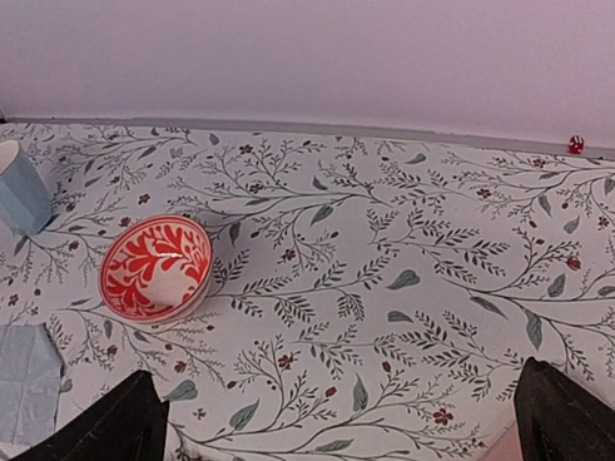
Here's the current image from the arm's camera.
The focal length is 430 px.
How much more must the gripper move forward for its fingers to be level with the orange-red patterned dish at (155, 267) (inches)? 10.2
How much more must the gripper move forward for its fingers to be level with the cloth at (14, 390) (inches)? 5.1
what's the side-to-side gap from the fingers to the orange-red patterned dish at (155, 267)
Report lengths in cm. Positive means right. -18.0
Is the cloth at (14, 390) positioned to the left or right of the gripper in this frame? left
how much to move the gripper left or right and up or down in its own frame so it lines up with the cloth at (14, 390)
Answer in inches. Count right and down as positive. -12.9, 9.5
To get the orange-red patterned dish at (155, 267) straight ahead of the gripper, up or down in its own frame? down
